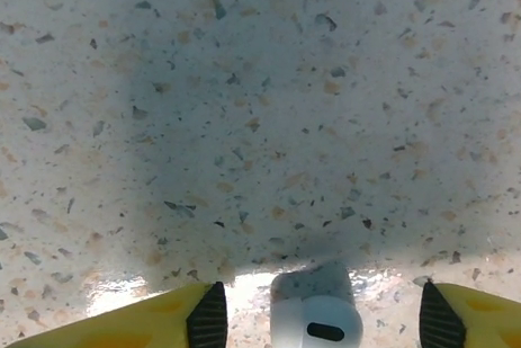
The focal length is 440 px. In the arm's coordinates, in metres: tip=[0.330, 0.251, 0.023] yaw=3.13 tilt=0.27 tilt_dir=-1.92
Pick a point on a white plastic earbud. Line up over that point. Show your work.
White plastic earbud: pixel (319, 329)
Where the gripper would land: (322, 298)
Gap right in the image ≈ -0.002 m
Gap up in the image ≈ -0.005 m
Image right, in the arm's axes = (cos(yaw), sin(yaw)) = (cos(3.13), sin(3.13)) = (-1.000, 0.012)
Image up, in the arm's axes = (-sin(yaw), cos(yaw)) = (-0.012, -1.000)
Move = gap right * image right + gap up * image up = -0.002 * (-1.000, 0.012) + (-0.005) * (-0.012, -1.000) = (0.002, 0.005) m
Goal = tip + move = (0.330, 0.251) + (0.002, 0.005) = (0.332, 0.256) m
Length of the move = sqrt(0.002^2 + 0.005^2) = 0.005 m
Lined up already (within 0.02 m)? 0.005 < 0.02, so yes
